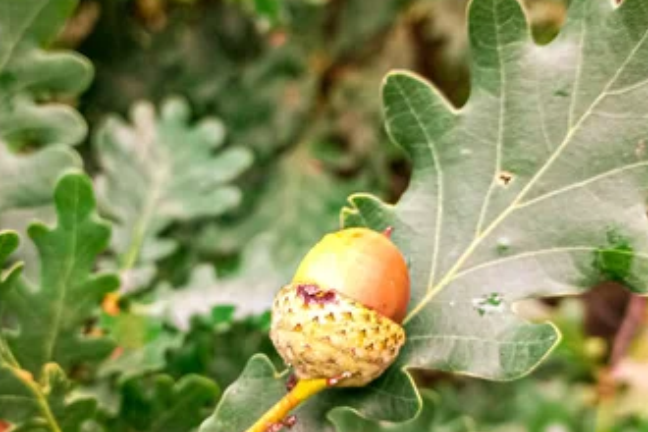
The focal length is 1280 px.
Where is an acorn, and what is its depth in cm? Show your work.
Position in the image: (344, 309)
Opposite edges: (313, 378), (378, 232)
Apparent size = sqrt((378 - 313)**2 + (378 - 232)**2) = 160 px
Actual size ~ 2.2 cm
Depth = focal length * actual size / apparent size = 1280 * 2.2 / 160 = 17.6 cm
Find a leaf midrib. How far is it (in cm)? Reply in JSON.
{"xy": [548, 160], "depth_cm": 19.1}
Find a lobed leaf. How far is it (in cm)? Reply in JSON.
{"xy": [542, 175], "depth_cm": 19.2}
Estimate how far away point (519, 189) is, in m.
0.19
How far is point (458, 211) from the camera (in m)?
0.20
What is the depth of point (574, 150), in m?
0.19
